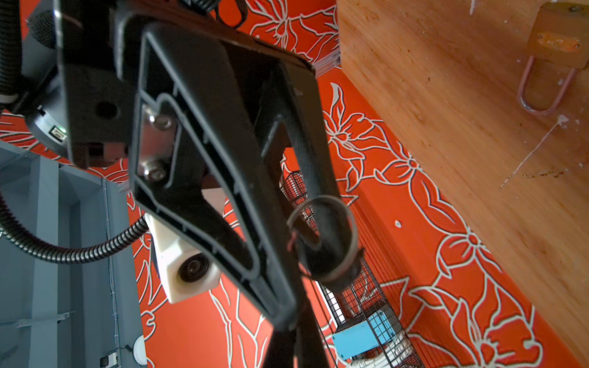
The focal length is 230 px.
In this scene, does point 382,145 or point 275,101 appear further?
point 382,145

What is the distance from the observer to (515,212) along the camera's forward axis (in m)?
0.420

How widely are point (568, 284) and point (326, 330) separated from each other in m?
0.473

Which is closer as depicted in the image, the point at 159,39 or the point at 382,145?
the point at 159,39

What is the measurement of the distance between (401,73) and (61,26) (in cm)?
57.6

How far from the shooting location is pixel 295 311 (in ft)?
0.206

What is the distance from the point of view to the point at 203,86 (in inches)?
2.53

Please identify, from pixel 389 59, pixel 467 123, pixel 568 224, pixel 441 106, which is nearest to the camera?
pixel 568 224

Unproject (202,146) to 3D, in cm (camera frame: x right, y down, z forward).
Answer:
(-2.8, -1.1, 7.1)

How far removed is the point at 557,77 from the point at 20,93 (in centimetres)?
48.1

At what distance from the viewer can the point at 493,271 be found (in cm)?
57.0

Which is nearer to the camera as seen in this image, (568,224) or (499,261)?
(568,224)

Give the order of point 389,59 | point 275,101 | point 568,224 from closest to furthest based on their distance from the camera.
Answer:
point 275,101, point 568,224, point 389,59

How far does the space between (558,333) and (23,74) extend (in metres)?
0.841

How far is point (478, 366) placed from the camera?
529 millimetres

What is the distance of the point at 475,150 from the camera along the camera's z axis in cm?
43.2

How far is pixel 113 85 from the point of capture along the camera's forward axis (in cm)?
8.6

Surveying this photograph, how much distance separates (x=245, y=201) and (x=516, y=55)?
15.59 inches

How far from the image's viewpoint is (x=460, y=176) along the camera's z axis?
0.515 meters

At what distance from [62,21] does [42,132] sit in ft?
0.354

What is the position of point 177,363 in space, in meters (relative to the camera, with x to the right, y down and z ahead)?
(-0.332, 0.476, 0.680)

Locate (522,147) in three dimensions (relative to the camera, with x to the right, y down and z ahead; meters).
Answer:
(0.334, -0.050, 0.342)

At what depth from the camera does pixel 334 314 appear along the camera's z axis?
23.50 inches
